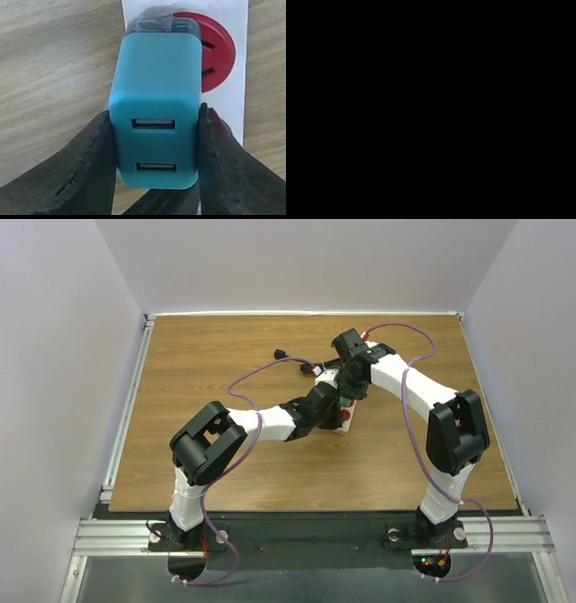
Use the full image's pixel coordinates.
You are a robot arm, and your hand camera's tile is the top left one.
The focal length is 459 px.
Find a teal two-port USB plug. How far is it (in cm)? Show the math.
Location: (154, 117)
Edge pixels: (108, 103), (199, 103)
Span in pixels = 199 − 108 = 91 px
Real span ≈ 2.6 cm
Depth = focal length × real span ÷ span in pixels = 459 × 2.6 ÷ 91 = 13.1 cm
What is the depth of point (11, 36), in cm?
22.8
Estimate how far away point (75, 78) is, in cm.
23.5
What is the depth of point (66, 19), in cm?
22.1
